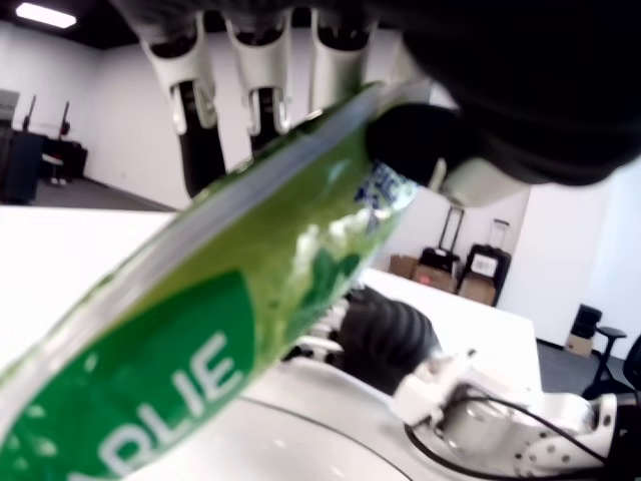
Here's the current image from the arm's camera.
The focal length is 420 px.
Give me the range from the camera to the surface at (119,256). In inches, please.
20.9 in
